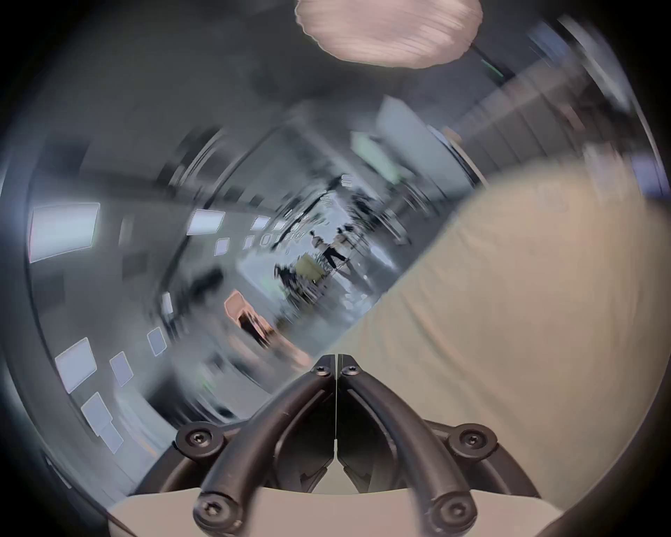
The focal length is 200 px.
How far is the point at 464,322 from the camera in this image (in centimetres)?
40.8

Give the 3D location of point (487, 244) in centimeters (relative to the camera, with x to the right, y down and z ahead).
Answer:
(46.8, -7.8, 49.9)

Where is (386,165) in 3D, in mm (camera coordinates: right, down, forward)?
(1076, -2207, 3801)

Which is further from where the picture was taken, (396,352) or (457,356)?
(396,352)

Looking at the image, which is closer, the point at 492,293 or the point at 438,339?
the point at 492,293

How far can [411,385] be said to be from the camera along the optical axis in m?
0.416

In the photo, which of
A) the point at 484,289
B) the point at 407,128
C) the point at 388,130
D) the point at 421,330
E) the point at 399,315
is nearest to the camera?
the point at 484,289

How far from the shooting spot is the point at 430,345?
1.510ft

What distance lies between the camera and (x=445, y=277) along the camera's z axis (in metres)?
0.606

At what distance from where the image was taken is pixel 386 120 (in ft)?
8.522

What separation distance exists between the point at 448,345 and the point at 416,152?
345.3 centimetres

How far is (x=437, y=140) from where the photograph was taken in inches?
84.42

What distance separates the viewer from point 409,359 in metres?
0.492

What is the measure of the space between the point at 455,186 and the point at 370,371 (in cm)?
311.3

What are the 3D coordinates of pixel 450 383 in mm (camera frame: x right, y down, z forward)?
(236, 236, 324)

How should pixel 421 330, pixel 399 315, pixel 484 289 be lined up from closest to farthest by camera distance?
pixel 484 289
pixel 421 330
pixel 399 315

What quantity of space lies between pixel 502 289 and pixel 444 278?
0.842ft

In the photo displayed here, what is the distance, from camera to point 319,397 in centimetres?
7.3

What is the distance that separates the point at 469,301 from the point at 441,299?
11.8 centimetres

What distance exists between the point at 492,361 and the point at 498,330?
6.8 centimetres

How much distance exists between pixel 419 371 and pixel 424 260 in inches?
21.15

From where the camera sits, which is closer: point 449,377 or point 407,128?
point 449,377

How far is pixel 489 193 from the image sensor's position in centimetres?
65.0
